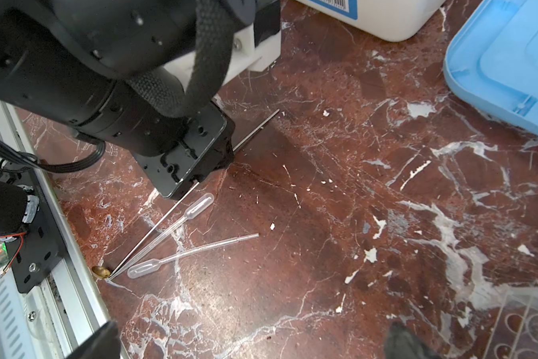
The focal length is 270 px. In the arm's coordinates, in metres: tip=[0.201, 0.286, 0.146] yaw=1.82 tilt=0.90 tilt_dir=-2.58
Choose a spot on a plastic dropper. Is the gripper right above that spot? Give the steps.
Plastic dropper: at (184, 217)
Spot straight below the gripper: (308, 311)
Gap right in the image ≈ -0.118 m
Gap up in the image ≈ 0.080 m
Image right, in the arm's axes = (cos(yaw), sin(yaw)) = (cos(1.82), sin(1.82)) = (-0.247, 0.969)
Image up, in the arm's axes = (-sin(yaw), cos(yaw)) = (-0.969, -0.247)
Move = gap right × image right + gap up × image up = -0.118 × (-0.247, 0.969) + 0.080 × (-0.969, -0.247) = (-0.048, -0.134) m
Goal = tip + move = (0.201, 0.286) + (-0.048, -0.134) = (0.153, 0.152) m
Length of the move = √((-0.048)² + (-0.134)²) = 0.142 m
Lined up (within 0.02 m)? 0.142 ≥ 0.02, so no
